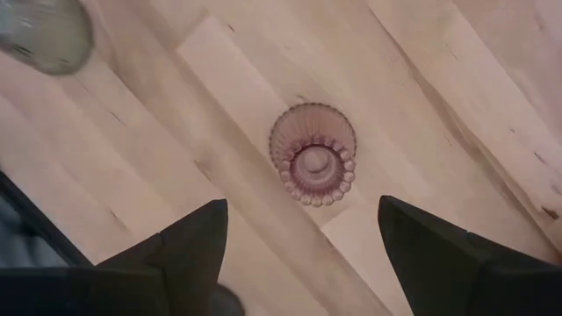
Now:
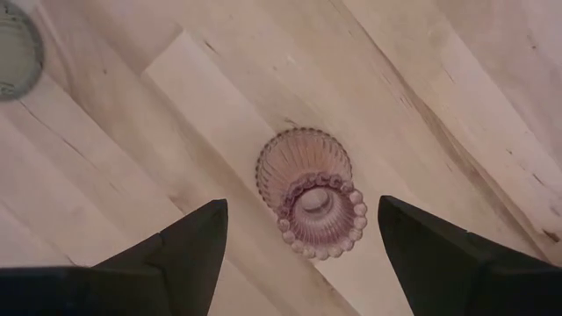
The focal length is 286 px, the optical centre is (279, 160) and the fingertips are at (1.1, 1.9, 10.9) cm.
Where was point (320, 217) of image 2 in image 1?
[319, 176]
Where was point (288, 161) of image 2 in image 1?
[295, 128]
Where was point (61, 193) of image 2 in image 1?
[106, 156]
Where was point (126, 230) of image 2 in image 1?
[158, 190]
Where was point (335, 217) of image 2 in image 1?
[330, 174]
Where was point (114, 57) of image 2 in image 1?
[149, 36]
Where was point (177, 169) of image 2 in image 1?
[202, 137]
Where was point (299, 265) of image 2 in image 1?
[306, 228]
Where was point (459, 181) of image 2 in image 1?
[459, 156]
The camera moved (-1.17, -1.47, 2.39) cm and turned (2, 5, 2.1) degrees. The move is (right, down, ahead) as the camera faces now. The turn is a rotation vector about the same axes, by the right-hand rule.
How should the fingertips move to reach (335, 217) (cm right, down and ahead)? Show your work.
Same point in image 1: (330, 174)
Lens distortion: small
Corrected for the turn = (330, 174) rotated by (-2, -5, -2.1) degrees = (305, 182)
Parallax in y = 182 − 217 = -35 px
Pixels from centre = 182 − 160 = 22 px
Depth = (focal length × move down − pixels from centre × move ahead) / parallax = (286 × (-1.47) − 22 × 2.39) / (-35) = (-420.42 − 52.58) / (-35) = -473 / (-35) = 13.5 cm
Right of the camera = (x − centre x) × depth / focal length = (335 − 279) × 13.5 / 286 = 2.6 cm
Down from the camera = (y − centre y) × depth / focal length = (217 − 160) × 13.5 / 286 = 2.7 cm
Offset = (right, down, depth) − fingertips = (2.6, 2.7, 13.5) − (1.1, 1.9, 10.9) = (1.5, 0.8, 2.6) cm
Between the fingers? no
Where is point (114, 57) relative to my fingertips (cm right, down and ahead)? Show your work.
Same point in image 1: (149, 36)
Lens distortion: small
Corrected for the turn = (149, 36) rotated by (-2, -5, -2.1) degrees = (115, 48)
Parallax in y = 48 − 57 = -9 px, too small to triangulate
Depth ≈ 19.7 cm
Right of the camera ≈ -11.5 cm
Down from the camera ≈ -7.2 cm
Offset = (right, down, depth) − fingertips = (-11.5, -7.2, 19.7) − (1.1, 1.9, 10.9) = (-12.6, -9.1, 8.8) cm
Between the fingers? no
